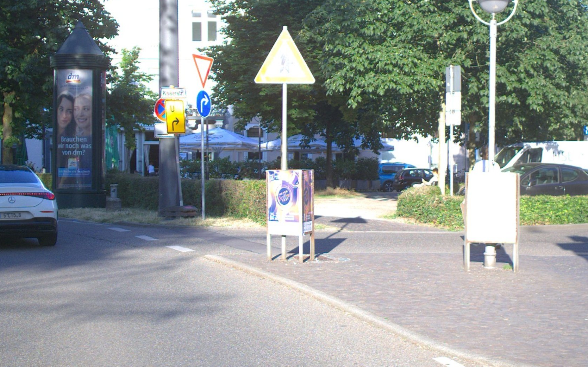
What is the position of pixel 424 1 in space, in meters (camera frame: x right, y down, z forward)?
(3.51, -4.89, 32.48)

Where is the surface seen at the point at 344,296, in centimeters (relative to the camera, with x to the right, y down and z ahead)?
(55, 123, 1314)

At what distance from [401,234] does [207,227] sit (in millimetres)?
4112

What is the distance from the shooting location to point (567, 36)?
1539 inches

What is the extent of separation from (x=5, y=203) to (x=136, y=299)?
6991 millimetres

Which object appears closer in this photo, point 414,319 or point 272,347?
point 272,347

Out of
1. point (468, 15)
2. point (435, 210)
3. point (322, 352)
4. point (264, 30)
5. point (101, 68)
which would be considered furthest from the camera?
point (264, 30)

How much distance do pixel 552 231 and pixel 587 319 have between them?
15.3 metres

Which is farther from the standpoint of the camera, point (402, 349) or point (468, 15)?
point (468, 15)

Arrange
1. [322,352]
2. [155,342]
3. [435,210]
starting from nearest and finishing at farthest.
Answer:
1. [322,352]
2. [155,342]
3. [435,210]

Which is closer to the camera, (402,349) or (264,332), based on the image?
(402,349)

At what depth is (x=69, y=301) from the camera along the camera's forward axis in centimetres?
1337

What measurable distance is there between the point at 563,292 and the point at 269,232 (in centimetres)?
1150

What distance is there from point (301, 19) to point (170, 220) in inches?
572

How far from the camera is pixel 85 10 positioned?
121 feet

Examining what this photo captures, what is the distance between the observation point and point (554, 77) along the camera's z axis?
32.6m

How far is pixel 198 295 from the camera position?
45.2ft

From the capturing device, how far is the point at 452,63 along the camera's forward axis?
31.5m

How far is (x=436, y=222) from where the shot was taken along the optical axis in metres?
26.8

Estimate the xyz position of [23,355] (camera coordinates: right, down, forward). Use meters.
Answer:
(-2.18, 1.38, 9.71)

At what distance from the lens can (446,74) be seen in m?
31.5

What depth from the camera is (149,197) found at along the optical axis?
33.4 meters

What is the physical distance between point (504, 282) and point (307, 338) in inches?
194
